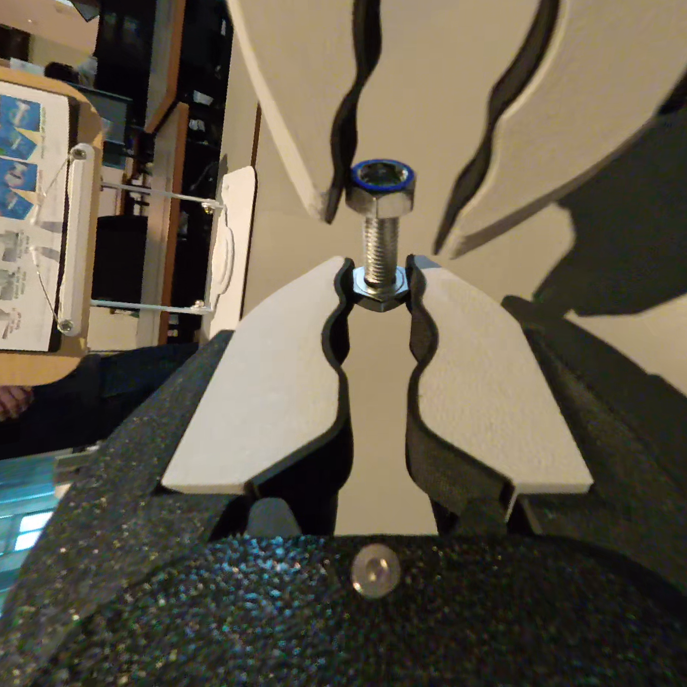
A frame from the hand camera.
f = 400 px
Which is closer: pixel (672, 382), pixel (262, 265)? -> pixel (672, 382)
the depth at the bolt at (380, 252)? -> 10.8 centimetres
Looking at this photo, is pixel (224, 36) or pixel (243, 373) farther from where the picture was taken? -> pixel (224, 36)
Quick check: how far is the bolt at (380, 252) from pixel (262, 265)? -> 32.6 centimetres
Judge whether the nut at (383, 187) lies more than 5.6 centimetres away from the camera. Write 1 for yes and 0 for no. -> 1
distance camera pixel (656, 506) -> 6.1 centimetres
